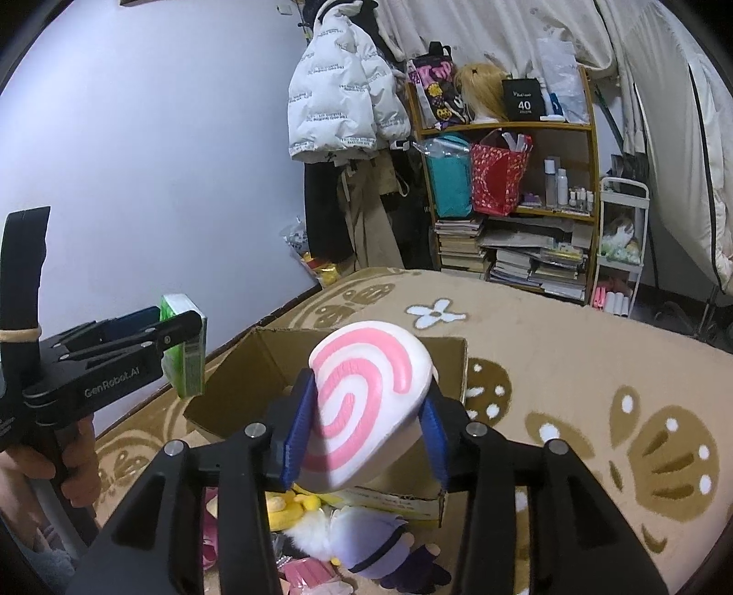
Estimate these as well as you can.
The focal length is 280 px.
So how far away from us is pixel (209, 264) in this picture? Answer: 42.8 inches
i need the depth for pixel (423, 413) Answer: 3.8 inches
nearer the camera? pixel (341, 138) or pixel (255, 126) Answer: pixel (341, 138)
Distance of pixel (450, 534) from camera < 14 inches? Answer: yes
What distance is pixel (157, 266) from the camera at? Answer: 36.3 inches
What's the camera depth reading for pixel (514, 211)? Answer: 35.1 inches
Measure the straight-line distance from pixel (450, 534) to pixel (514, 211). Answer: 39.8 inches
Could you work out the distance between pixel (157, 266) and pixel (255, 126)? Answer: 29.8 inches
